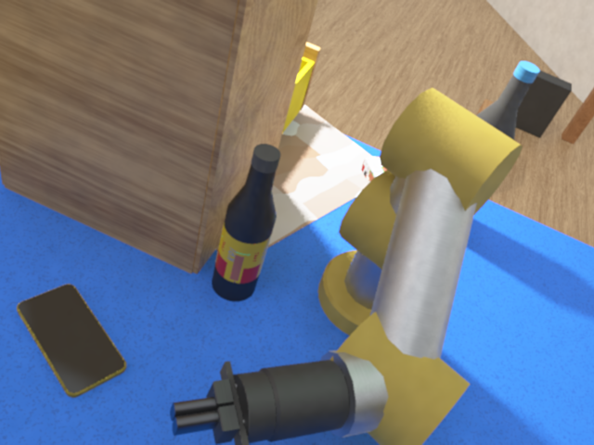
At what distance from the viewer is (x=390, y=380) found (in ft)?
1.769

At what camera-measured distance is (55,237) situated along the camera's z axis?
75.0 centimetres

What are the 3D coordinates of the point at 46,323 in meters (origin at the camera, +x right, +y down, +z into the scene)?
(-0.287, 0.115, 0.652)

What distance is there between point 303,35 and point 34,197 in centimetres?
42.6

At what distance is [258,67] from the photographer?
61.7cm

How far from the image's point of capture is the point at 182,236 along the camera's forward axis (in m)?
0.719

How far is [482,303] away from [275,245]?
33.1 centimetres

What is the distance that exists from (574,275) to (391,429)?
0.580 m

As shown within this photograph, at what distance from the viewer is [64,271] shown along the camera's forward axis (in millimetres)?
717

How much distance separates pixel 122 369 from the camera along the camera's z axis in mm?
634

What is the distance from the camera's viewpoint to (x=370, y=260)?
2.292 ft

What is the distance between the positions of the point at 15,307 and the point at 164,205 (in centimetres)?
20.7

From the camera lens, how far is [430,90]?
0.624 meters

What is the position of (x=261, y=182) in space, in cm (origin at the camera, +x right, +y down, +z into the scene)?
(-3.9, -4.5, 61.8)

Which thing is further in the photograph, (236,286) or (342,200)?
(342,200)

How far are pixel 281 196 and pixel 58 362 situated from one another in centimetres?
42.3

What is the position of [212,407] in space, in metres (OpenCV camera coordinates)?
(-0.075, 0.165, 0.501)

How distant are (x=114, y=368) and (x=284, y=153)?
49.7 centimetres

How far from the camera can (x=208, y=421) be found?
1.609ft
